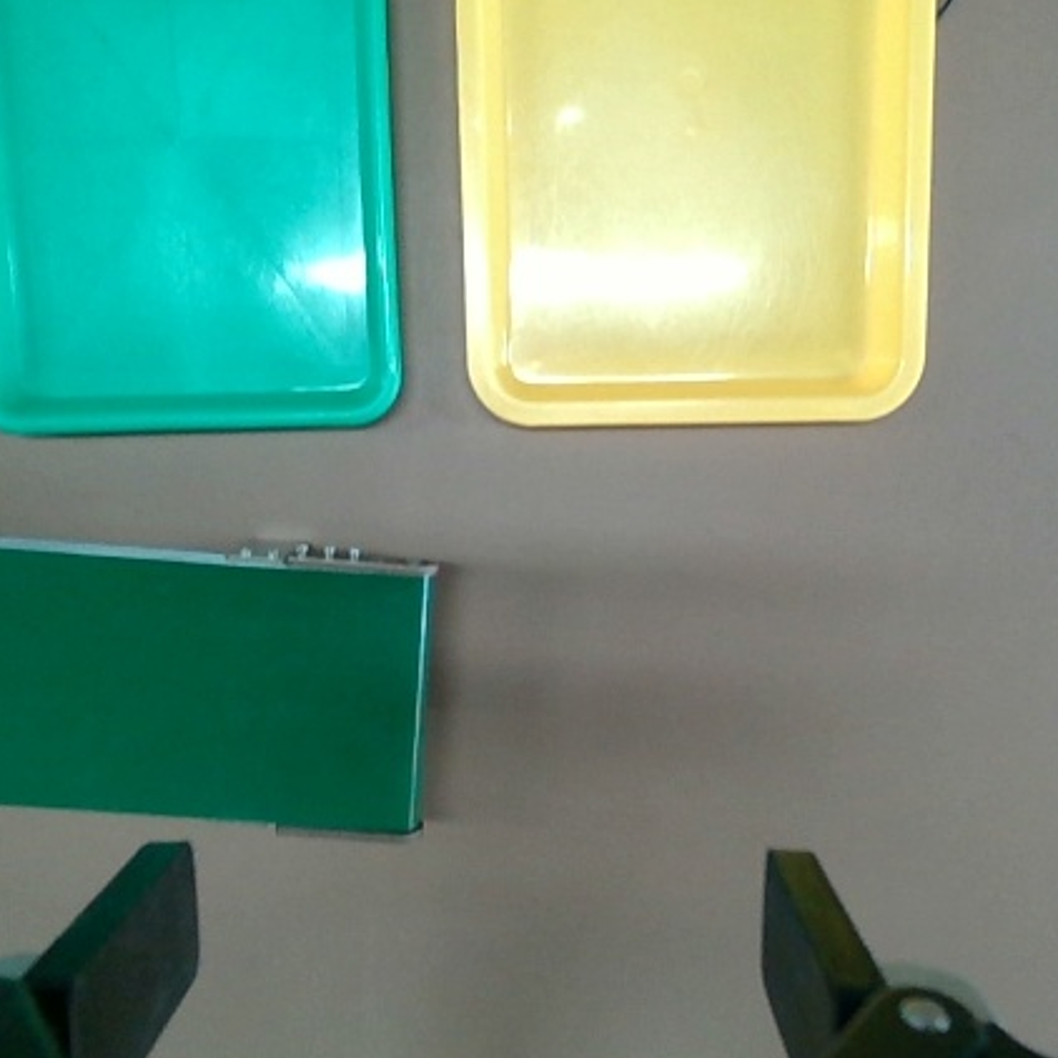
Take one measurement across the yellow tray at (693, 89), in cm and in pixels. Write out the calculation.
Actual size ~ 26.3 cm
Opposite edges: (465, 170), (928, 170)
Size in pixels = 928 - 465 = 463 px
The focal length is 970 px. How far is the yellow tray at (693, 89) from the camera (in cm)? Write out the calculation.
Depth = focal length * actual size / size in pixels = 970 * 26.3 / 463 = 55.1 cm
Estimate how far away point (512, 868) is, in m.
0.627
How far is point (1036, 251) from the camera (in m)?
0.577
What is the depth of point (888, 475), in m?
0.594
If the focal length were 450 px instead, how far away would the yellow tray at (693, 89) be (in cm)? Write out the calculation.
Depth = focal length * actual size / size in pixels = 450 * 26.3 / 463 = 25.6 cm
